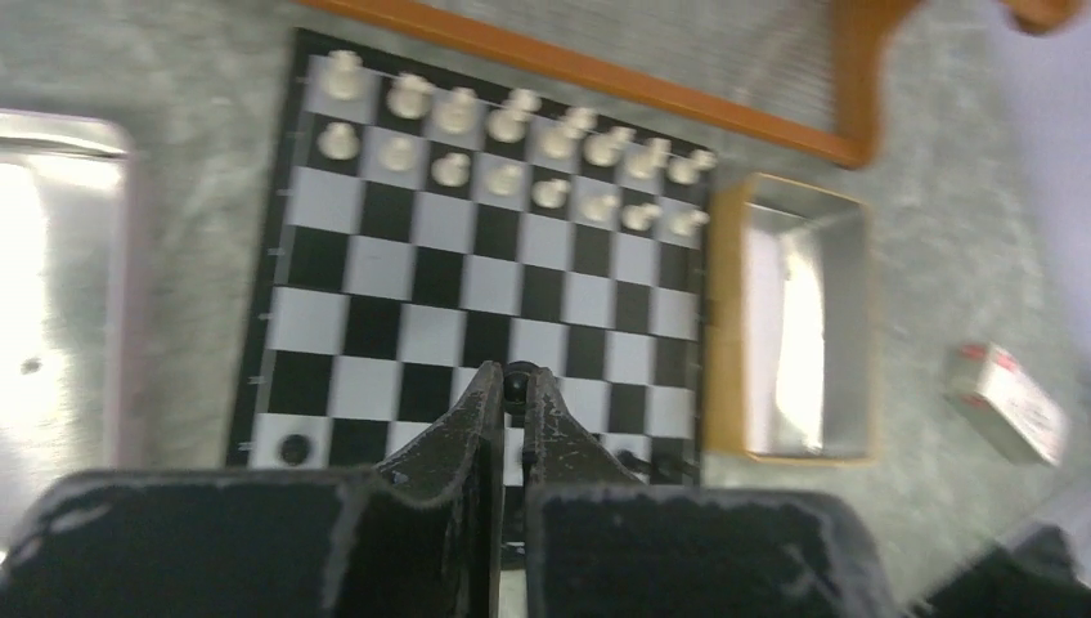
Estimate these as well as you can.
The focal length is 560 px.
1. distance from camera to the black pawn seen at x=297, y=443?
1: 10.7 in
2: 5.9 in
1
2. depth from camera for the board
1: 5.9 in
2: 12.1 in
3: 25.0 in
4: 51.3 in
2
3. How long is the shiny metal tray seen at x=789, y=408 in actual size?
1: 14.0 in
2: 7.9 in
2
4. Report the depth value at the shiny metal tray seen at x=789, y=408.
1: 35.0 in
2: 16.3 in
2
